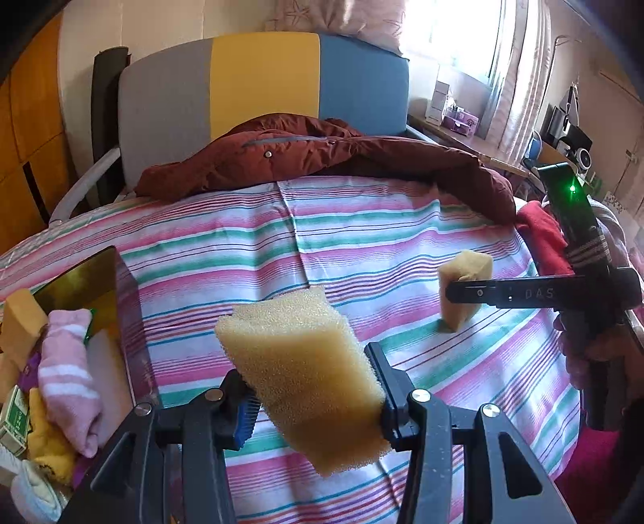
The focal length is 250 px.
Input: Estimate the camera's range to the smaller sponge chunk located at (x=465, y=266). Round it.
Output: roughly 19 cm
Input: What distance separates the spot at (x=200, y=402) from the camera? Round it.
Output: roughly 7 cm
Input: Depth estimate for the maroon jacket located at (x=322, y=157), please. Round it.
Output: roughly 36 cm
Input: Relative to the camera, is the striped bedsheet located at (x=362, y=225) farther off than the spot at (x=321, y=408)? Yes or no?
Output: yes
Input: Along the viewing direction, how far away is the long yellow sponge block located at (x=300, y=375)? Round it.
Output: roughly 7 cm
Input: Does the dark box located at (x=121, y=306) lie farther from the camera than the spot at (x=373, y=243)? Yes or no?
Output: no
